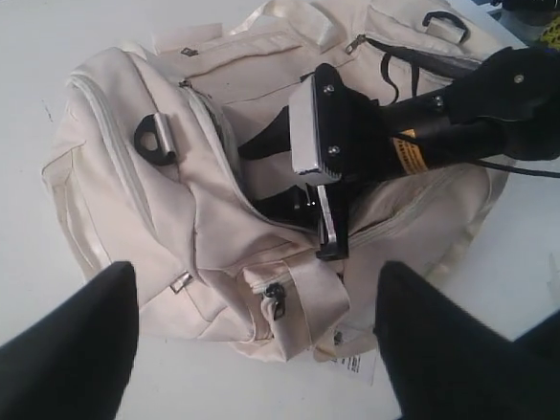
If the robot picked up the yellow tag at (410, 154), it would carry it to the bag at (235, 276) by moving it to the left in the frame.
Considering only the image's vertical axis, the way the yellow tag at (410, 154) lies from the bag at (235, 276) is up.
